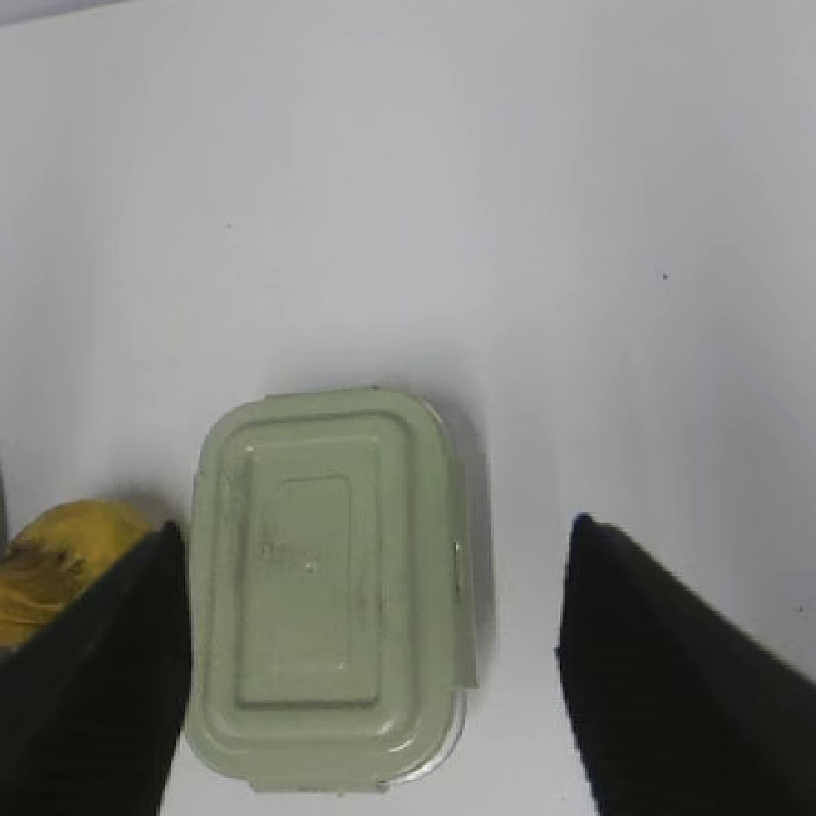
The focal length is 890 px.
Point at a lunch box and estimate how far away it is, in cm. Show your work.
Location: (329, 587)
Endpoints: (333, 790), (341, 389)
Apparent size = sqrt((341 - 333)^2 + (790 - 389)^2) = 401 px
Actual size ≈ 14.3 cm
Depth = focal length * actual size / apparent size = 890 * 14.3 / 401 = 31.7 cm
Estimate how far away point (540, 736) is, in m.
0.342
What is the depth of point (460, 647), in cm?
30.8
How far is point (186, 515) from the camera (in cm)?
41.0
